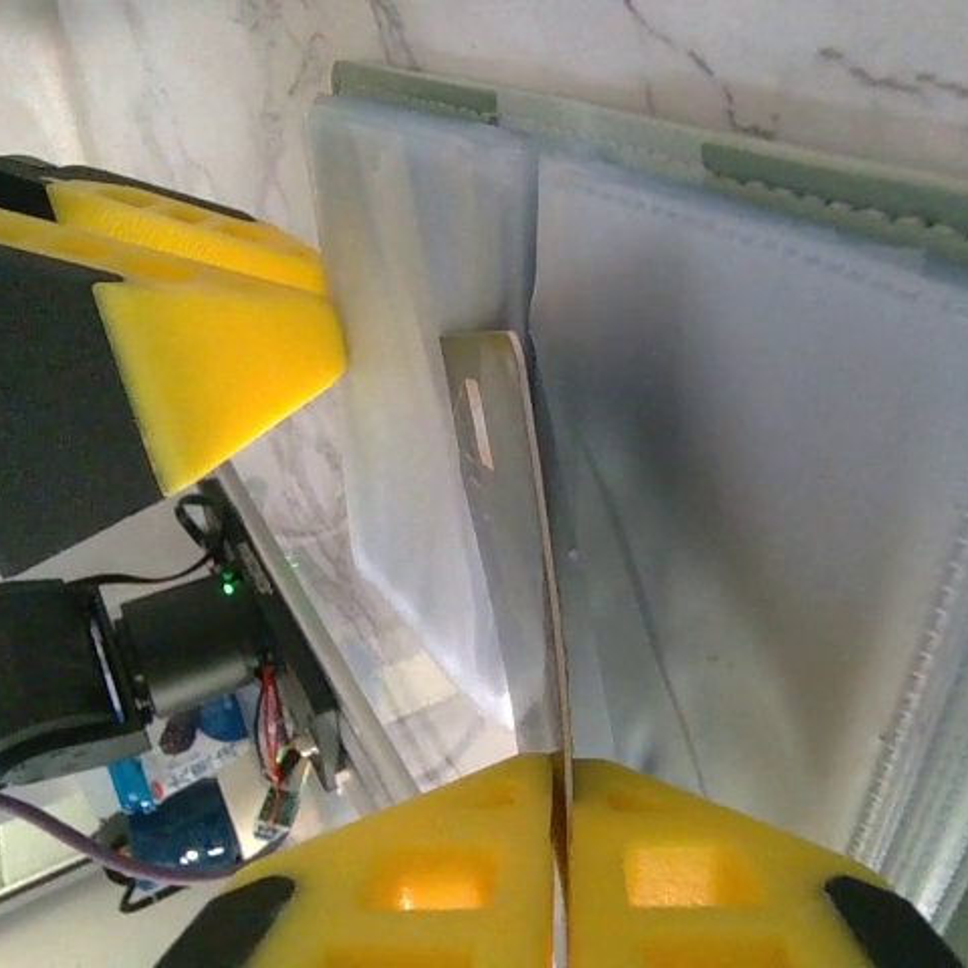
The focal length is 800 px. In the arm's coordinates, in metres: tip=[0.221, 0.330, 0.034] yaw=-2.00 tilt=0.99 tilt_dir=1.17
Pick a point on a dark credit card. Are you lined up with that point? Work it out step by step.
Dark credit card: pixel (513, 523)
Going straight down, the gripper lands at: (679, 737)
Error right in the image ≈ -0.027 m
Error up in the image ≈ 0.022 m
Image right, in the arm's axes = (cos(yaw), sin(yaw)) = (cos(-2.00), sin(-2.00)) = (-0.416, -0.909)
Image up, in the arm's axes = (-sin(yaw), cos(yaw)) = (0.909, -0.416)
Move = error right * image right + error up * image up = -0.027 * (-0.416, -0.909) + 0.022 * (0.909, -0.416) = (0.031, 0.015) m
Goal = tip + move = (0.221, 0.330) + (0.031, 0.015) = (0.252, 0.345) m
Length of the move = sqrt(0.031^2 + 0.015^2) = 0.034 m
Lined up (within 0.02 m)? 0.034 >= 0.02, so no
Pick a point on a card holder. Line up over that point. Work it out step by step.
Card holder: pixel (962, 224)
Going straight down, the gripper lands at: (679, 737)
Error right in the image ≈ 0.021 m
Error up in the image ≈ 0.066 m
Image right, in the arm's axes = (cos(yaw), sin(yaw)) = (cos(-2.00), sin(-2.00)) = (-0.416, -0.909)
Image up, in the arm's axes = (-sin(yaw), cos(yaw)) = (0.909, -0.416)
Move = error right * image right + error up * image up = 0.021 * (-0.416, -0.909) + 0.066 * (0.909, -0.416) = (0.051, -0.047) m
Goal = tip + move = (0.221, 0.330) + (0.051, -0.047) = (0.272, 0.283) m
Length of the move = sqrt(0.051^2 + (-0.047)^2) = 0.069 m
Already lined up (within 0.02 m)? 0.069 >= 0.02, so no
